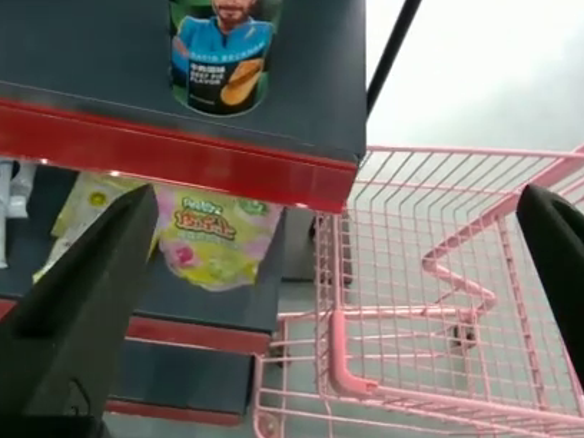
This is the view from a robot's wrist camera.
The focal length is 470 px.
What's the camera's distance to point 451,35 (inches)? 79.2 inches
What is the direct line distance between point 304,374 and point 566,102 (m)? 1.616 metres
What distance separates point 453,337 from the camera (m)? 1.174 metres
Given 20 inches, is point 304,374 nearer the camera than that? Nope
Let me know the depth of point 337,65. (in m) 0.354 metres
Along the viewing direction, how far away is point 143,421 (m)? 1.035 metres
